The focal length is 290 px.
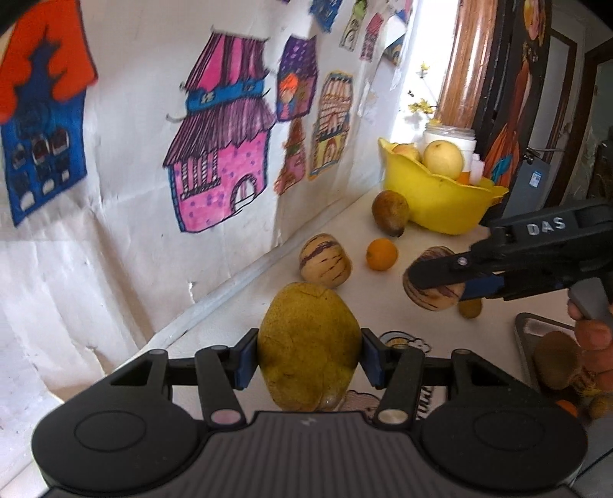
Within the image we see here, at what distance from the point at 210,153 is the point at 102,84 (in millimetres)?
73

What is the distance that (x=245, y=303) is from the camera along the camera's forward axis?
0.702 feet

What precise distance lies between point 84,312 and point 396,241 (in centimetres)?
33.8

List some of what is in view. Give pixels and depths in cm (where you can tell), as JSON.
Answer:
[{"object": "large yellow-green pear", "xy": [307, 326], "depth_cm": 12.3}, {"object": "kiwi", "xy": [558, 360]}, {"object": "white jar", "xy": [450, 136], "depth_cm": 32.5}, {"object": "grey tray", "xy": [527, 345], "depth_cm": 22.1}]

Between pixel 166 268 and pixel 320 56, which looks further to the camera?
pixel 320 56

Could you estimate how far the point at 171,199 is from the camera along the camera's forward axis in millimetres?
125

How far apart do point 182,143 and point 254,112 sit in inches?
2.04

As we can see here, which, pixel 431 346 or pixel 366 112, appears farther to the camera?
pixel 366 112

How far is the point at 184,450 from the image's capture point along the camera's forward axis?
45 millimetres

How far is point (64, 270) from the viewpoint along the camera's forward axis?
8.2 cm

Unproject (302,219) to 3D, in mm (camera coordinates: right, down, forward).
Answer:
(-7, -44, 266)

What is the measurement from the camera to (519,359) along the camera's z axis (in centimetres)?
21.5

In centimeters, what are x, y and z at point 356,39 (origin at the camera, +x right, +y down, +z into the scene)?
(4.6, -21.7, 20.4)

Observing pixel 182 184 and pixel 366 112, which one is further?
pixel 366 112

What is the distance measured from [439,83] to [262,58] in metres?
0.442

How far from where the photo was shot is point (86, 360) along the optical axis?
3.53 inches

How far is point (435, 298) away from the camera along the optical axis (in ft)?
0.582

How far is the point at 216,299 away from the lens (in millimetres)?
197
